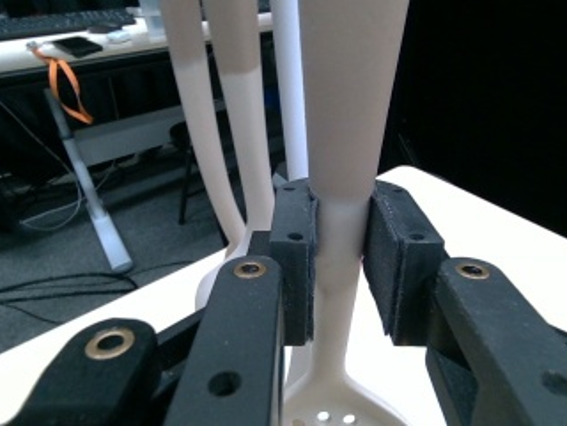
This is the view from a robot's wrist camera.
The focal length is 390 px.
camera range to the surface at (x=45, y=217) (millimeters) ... 1753
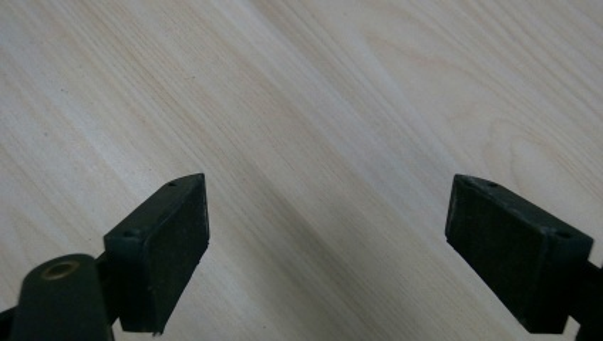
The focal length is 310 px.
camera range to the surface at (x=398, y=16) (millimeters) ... 156
